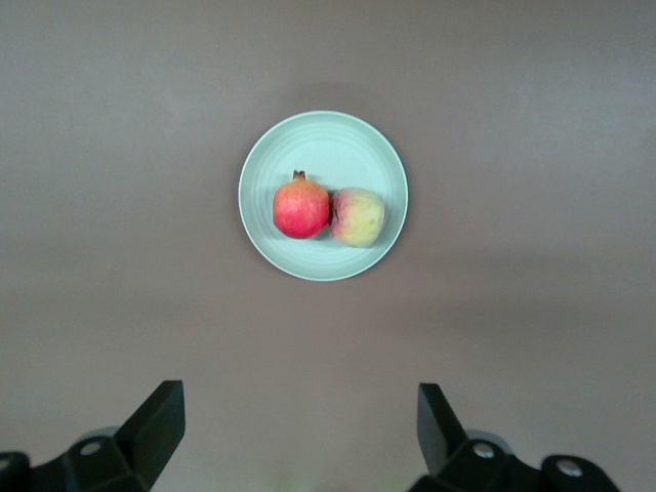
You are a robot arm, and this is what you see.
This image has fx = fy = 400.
The red fruit @ <301, 202> - right of the hand or not? Return a boolean.
False
The plate @ <340, 151>: lateral and vertical shift needed to align the TCP?
1.1 in to the right and 5.7 in up to line up with the plate @ <340, 151>.
What is the up/down distance the TCP must travel in the tool frame to align with the red fruit @ <301, 202>?
Jog 3.0 in up.
What distance along the pointing axis separates the jaws from the red fruit @ <301, 202>?
About 13.1 in.
